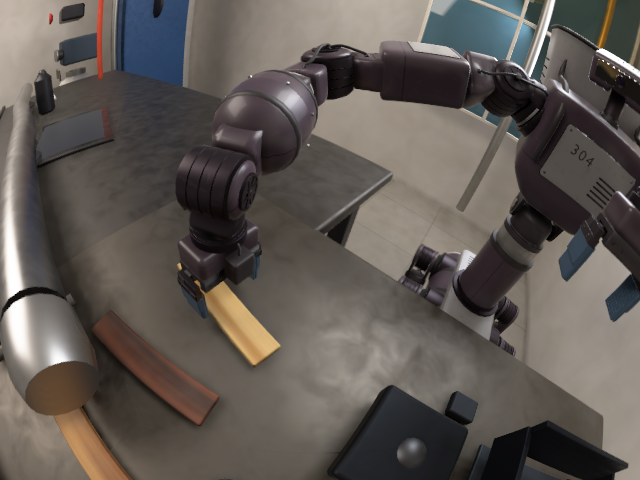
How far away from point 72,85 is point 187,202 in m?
2.602

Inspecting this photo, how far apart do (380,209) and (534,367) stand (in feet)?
5.366

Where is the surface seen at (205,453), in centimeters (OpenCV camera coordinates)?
(-13.7, 25.6, 23.3)

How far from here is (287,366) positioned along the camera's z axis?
0.347 meters

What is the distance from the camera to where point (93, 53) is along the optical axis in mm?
1507

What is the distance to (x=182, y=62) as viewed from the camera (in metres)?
2.368

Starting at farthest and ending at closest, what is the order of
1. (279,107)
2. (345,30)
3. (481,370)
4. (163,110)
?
1. (345,30)
2. (163,110)
3. (481,370)
4. (279,107)

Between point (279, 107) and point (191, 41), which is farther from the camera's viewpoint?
point (191, 41)

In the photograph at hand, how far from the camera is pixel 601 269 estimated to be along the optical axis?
92.1 cm

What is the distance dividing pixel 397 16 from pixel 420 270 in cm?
220.8

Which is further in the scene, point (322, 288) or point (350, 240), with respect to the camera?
point (350, 240)

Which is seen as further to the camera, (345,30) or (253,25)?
(253,25)

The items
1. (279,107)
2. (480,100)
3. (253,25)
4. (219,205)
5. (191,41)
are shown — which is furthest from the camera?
(191,41)

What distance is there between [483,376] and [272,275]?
16.67 inches

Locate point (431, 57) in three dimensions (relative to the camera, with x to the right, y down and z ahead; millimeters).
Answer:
(196, -321, 372)

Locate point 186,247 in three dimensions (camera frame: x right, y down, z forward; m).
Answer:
(-0.150, 0.008, 0.279)

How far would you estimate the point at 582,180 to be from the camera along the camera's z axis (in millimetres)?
354

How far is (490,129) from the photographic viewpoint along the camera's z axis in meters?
1.826

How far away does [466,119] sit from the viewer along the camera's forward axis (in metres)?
1.912

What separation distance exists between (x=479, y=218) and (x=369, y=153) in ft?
4.170

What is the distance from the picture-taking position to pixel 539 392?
0.355 m

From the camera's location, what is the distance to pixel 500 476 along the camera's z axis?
18.3cm

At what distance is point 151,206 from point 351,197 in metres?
0.492
